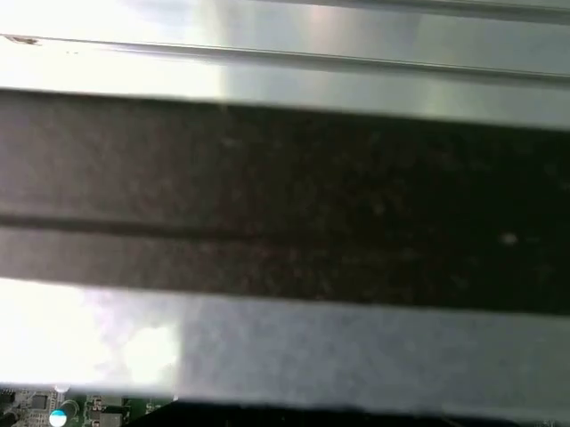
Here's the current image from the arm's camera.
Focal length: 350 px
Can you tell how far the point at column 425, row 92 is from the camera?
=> 19.7 centimeters
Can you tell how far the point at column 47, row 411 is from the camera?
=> 16.4 centimeters
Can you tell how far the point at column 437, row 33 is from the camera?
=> 19.8 centimeters
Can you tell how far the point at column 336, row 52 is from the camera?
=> 19.8 centimeters
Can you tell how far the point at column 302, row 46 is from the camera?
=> 19.9 centimeters
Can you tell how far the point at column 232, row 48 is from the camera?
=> 19.7 centimeters
